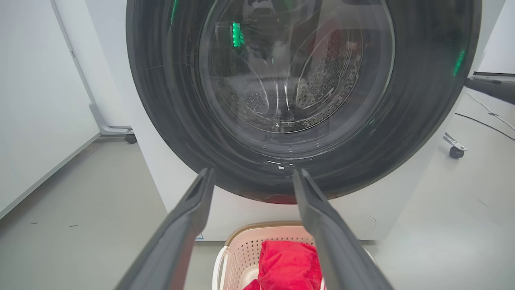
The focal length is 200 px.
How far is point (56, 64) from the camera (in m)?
0.764
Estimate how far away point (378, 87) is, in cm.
30.9
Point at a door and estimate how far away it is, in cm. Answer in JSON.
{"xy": [168, 120], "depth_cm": 32.8}
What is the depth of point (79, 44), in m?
0.808
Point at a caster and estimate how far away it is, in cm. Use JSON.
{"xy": [455, 151], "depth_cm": 95.6}
